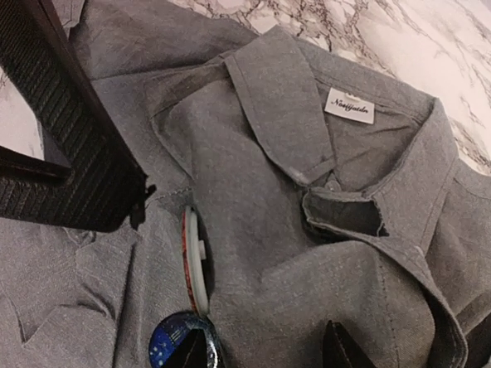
Operator: where's the garment at (207, 130) from the tool tip, lateral vertical and depth
Round it. Don't use digits.
Robot: Three centimetres to the left, then six centimetres up, then seven centimetres forward.
Operator: What distance lies between the collar at (275, 70) and the tips of the gripper? Round it. Don't use digits.
Robot: Fourteen centimetres.
